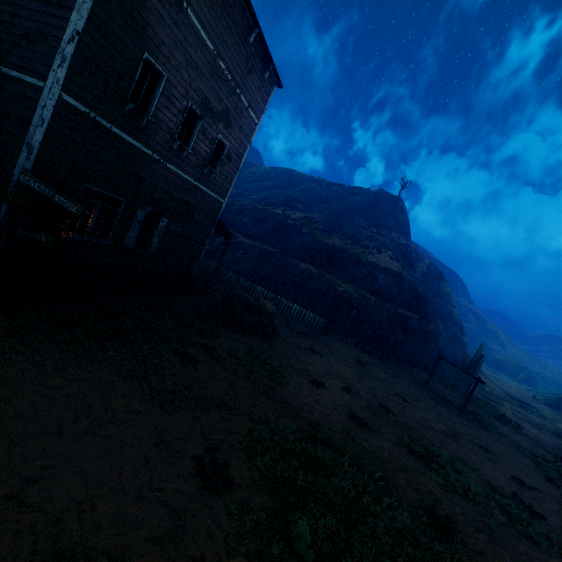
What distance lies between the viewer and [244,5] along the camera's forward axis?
9.62m

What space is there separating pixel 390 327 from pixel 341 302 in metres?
4.28

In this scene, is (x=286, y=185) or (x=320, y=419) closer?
(x=320, y=419)

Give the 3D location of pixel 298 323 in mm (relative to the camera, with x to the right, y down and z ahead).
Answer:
(1123, 2792, 18422)

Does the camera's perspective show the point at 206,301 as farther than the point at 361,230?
No

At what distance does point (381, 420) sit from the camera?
9.90 m

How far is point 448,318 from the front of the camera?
4041 cm

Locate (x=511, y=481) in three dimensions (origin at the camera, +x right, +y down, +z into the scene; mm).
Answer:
(8088, 7040, 9859)

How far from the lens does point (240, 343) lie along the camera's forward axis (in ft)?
35.8

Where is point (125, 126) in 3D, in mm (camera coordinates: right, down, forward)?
(-4342, -4293, 7828)

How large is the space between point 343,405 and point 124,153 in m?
10.6

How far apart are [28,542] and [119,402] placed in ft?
7.93

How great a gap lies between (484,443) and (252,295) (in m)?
14.7

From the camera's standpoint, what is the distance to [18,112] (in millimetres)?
6301

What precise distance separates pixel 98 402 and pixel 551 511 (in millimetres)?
13626

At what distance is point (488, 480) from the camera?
9156 mm

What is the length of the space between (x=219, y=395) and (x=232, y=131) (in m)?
10.5

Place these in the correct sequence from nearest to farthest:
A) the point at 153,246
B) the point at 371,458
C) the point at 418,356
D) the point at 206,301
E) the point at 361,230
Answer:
the point at 371,458 < the point at 153,246 < the point at 206,301 < the point at 418,356 < the point at 361,230

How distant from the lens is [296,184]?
5453 centimetres

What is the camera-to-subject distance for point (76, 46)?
6.13m

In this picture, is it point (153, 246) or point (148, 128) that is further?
point (153, 246)

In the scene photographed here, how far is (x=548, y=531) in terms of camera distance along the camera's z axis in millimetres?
7785

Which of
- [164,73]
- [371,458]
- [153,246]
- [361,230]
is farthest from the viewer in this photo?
[361,230]
